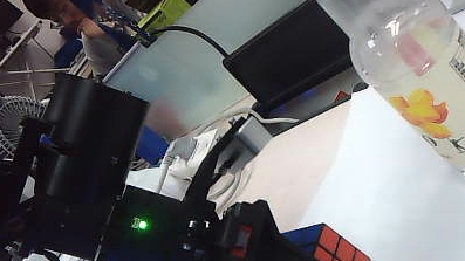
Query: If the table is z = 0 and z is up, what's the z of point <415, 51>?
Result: around 12.0 cm
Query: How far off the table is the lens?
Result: around 27.2 cm
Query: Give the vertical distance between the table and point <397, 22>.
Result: around 13.8 cm
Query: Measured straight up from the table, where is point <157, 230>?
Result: around 15.9 cm
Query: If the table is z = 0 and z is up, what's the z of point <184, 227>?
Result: around 14.6 cm
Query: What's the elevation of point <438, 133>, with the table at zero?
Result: around 6.3 cm
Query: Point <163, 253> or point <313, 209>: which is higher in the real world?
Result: point <163, 253>
